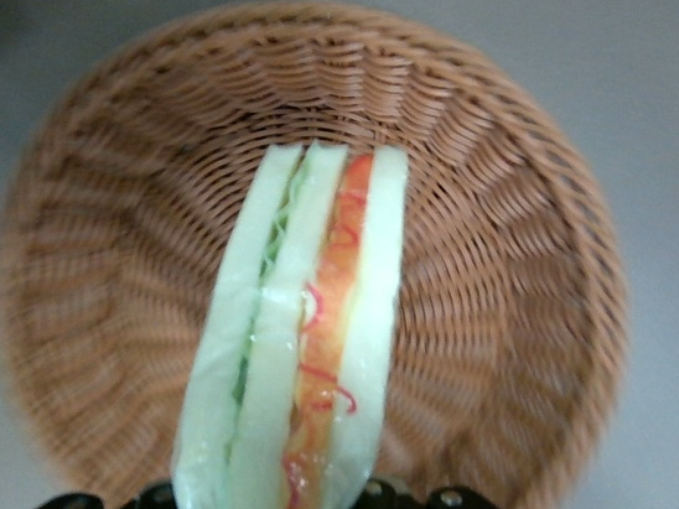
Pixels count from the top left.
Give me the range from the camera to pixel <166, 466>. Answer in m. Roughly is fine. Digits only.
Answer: 0.27
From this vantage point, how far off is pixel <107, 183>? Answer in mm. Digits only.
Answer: 239
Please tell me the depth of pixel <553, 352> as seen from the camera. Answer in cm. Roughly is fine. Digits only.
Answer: 24
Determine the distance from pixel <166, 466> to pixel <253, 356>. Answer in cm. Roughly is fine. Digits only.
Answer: 19
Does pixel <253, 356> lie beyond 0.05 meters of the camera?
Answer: Yep.
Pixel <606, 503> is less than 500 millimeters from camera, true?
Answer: Yep.
